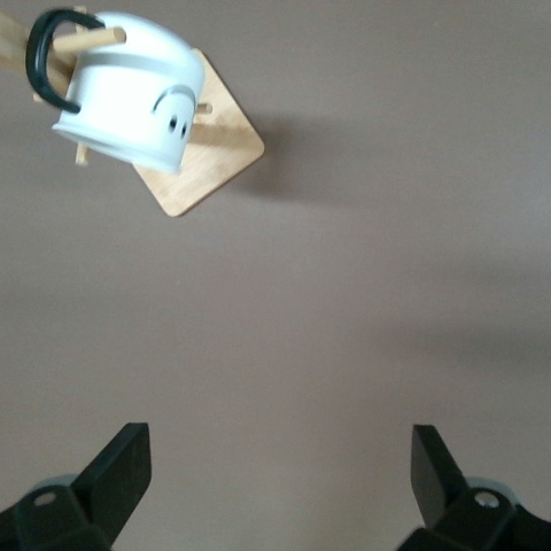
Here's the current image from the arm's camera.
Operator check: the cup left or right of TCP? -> left
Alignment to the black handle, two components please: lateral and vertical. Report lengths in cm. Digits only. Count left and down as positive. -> +15.6, -20.5
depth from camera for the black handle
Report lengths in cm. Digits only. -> 27.5
